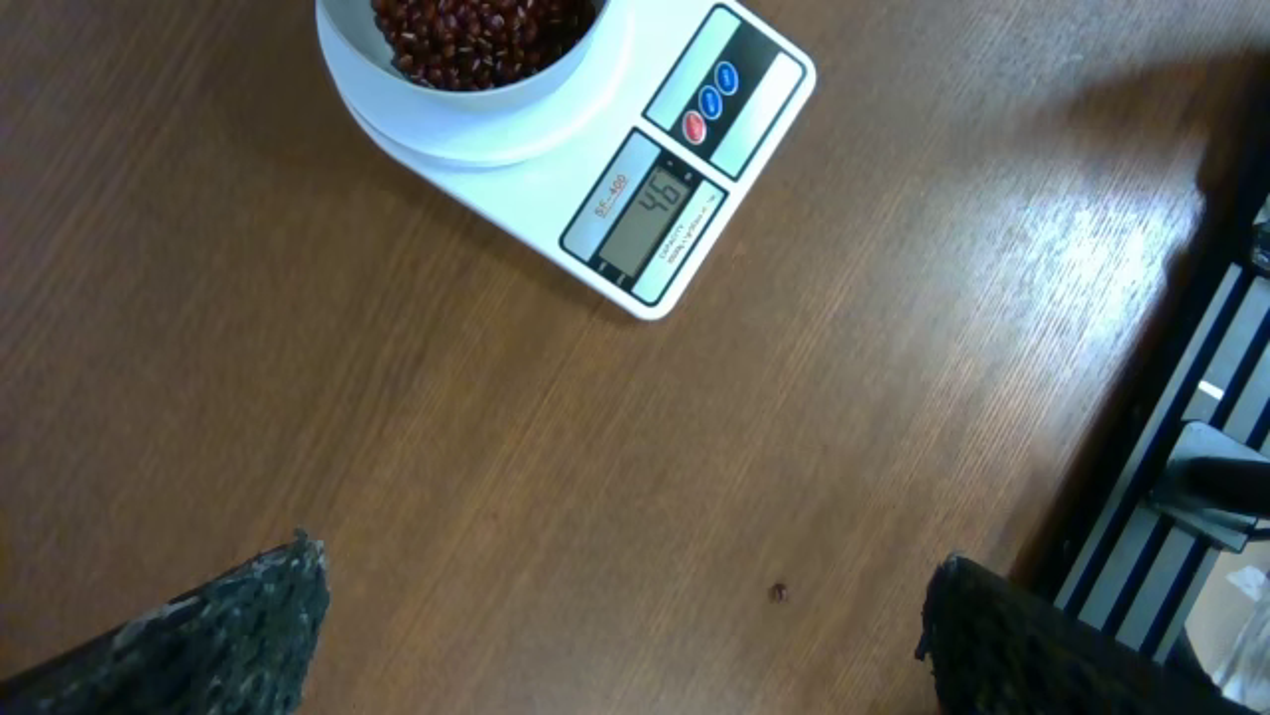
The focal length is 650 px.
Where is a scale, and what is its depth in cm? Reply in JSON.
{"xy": [610, 169], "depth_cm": 30.5}
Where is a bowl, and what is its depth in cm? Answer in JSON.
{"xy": [552, 76], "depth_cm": 25.3}
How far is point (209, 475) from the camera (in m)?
0.32
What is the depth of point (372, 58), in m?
0.26
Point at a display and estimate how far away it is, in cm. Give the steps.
Location: (663, 191)
Edge pixels: (615, 268), (674, 175)
Apparent span = sqrt((674 - 615)^2 + (268 - 175)^2) = 110 px
Actual span: about 5.3 cm
Depth = focal length * actual span / apparent span = 650 * 5.3 / 110 = 31.3 cm
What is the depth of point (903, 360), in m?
0.33
